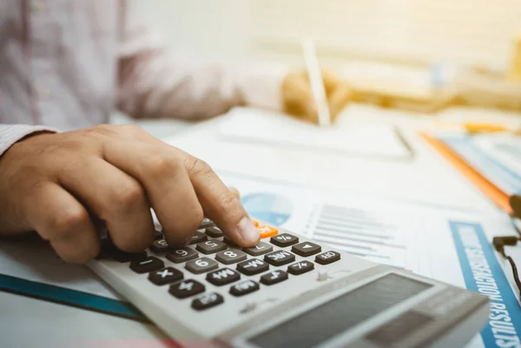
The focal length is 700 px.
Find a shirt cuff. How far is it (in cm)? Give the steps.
Location: (262, 84)
Opposite edges: (249, 63), (278, 110)
Size in the image = sqrt((278 - 249)**2 + (110 - 63)**2) = 55 px
True size ~ 6.2 cm
Depth = focal length * true size / size in the image = 700 * 6.2 / 55 = 78.9 cm
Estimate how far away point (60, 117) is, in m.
0.67
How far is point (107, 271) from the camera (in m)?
0.36
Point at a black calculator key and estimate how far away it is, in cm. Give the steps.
Location: (165, 276)
Opposite edges: (148, 278), (181, 274)
Size in the image = sqrt((181 - 148)**2 + (278 - 274)**2) = 33 px
True size ~ 1.7 cm
Depth = focal length * true size / size in the image = 700 * 1.7 / 33 = 36.1 cm
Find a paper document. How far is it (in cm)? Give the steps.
Location: (310, 134)
Opposite edges: (221, 123), (407, 150)
Size in the image = sqrt((407 - 221)**2 + (150 - 123)**2) = 188 px
True size ~ 18.0 cm
Depth = focal length * true size / size in the image = 700 * 18.0 / 188 = 67.0 cm
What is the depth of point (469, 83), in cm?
97.8
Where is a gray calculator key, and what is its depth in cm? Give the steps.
Location: (201, 265)
Opposite edges: (185, 266), (218, 264)
Size in the image = sqrt((218 - 185)**2 + (266 - 264)**2) = 33 px
True size ~ 1.7 cm
Depth = focal length * true size / size in the image = 700 * 1.7 / 33 = 36.1 cm
